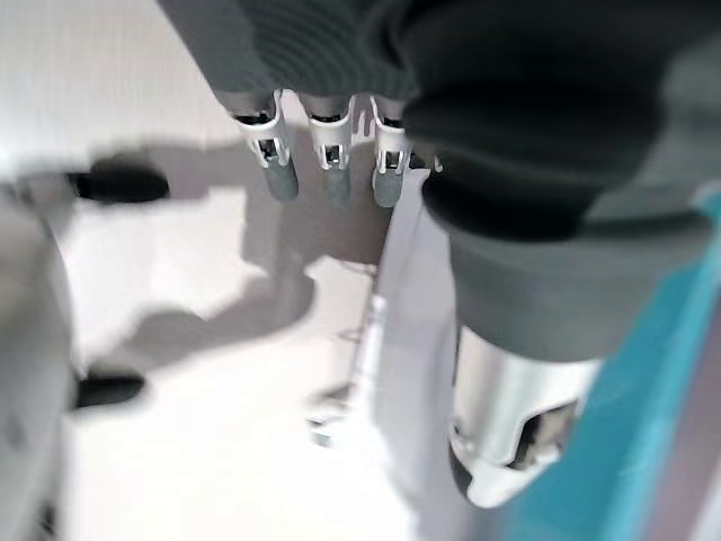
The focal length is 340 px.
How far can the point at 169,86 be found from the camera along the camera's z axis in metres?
0.555

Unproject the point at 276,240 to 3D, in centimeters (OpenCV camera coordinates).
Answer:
(-15.3, -11.2, 68.3)

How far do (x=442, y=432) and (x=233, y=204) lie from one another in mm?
521

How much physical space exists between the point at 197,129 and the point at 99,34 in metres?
0.162

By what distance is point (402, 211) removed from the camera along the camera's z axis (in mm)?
611

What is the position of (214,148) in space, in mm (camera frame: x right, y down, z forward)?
(-240, -256, 605)

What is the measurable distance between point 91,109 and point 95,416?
50.0 cm

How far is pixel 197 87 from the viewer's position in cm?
57.2

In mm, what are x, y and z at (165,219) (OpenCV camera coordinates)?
(-322, -133, 599)

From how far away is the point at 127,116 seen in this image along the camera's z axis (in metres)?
0.543

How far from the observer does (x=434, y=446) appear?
51.7 centimetres

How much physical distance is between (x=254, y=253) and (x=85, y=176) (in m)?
0.268

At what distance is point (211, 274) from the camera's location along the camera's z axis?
652 millimetres

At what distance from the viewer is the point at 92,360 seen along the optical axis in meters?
0.599

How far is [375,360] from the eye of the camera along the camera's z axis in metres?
0.662

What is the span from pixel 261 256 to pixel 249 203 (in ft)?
0.329

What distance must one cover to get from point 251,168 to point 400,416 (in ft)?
1.686

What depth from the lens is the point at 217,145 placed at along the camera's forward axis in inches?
23.88
